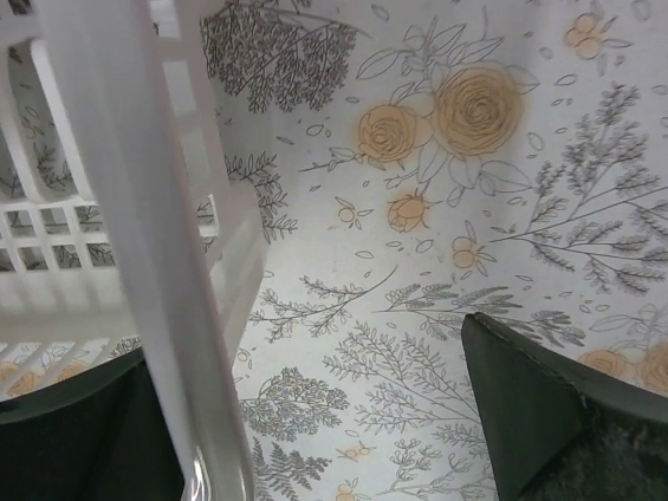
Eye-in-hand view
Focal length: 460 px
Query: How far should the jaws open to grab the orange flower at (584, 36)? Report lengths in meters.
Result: 0.015 meters
